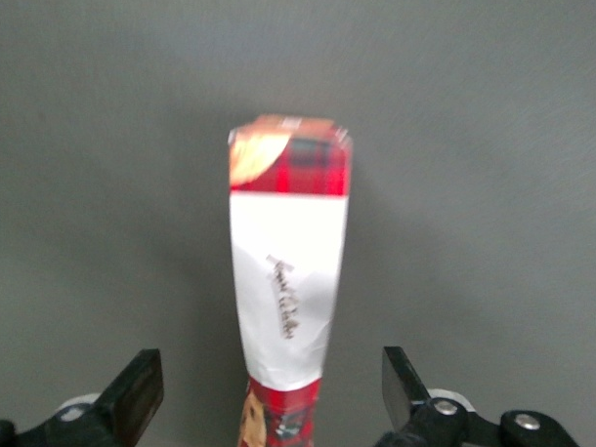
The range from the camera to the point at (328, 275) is 0.134 metres.
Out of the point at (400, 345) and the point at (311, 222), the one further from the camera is the point at (400, 345).
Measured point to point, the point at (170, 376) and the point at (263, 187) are 0.138 metres apart.
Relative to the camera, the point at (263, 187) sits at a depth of 0.121 metres.
